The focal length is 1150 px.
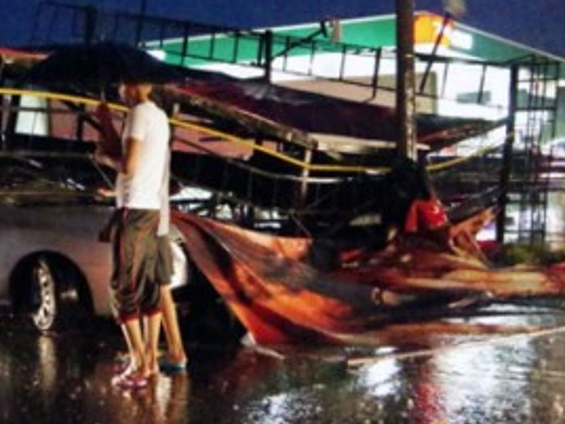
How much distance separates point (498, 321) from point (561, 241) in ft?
26.1

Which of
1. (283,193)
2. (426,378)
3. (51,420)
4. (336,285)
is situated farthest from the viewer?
(283,193)

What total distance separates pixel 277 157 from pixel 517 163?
4183 millimetres

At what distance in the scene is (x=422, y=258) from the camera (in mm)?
10157

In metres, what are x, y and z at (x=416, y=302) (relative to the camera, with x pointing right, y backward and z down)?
(1.12, -9.92, 0.76)

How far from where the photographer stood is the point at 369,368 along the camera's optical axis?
24.4 ft

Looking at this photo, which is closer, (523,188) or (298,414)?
(298,414)

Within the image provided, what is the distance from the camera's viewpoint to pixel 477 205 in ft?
41.1

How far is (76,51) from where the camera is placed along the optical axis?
9079mm

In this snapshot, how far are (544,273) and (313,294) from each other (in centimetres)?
315

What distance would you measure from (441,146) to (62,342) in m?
5.60

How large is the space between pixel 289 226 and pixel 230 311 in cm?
261

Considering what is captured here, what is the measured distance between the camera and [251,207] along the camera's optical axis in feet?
34.1

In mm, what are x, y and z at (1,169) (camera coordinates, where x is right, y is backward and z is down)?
(-2378, -9571, -352)

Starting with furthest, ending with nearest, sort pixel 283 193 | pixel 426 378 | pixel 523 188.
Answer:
pixel 523 188, pixel 283 193, pixel 426 378

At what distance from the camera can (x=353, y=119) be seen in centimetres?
1180

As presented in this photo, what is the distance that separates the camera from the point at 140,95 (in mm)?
6870

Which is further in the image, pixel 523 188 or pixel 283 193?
pixel 523 188

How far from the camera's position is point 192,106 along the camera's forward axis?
10.1 meters

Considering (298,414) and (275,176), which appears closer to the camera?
(298,414)

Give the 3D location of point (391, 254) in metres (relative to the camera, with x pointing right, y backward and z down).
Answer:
(0.94, -10.21, 0.36)

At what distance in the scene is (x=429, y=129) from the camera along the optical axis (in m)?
12.7

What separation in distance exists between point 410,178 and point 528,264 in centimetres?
211
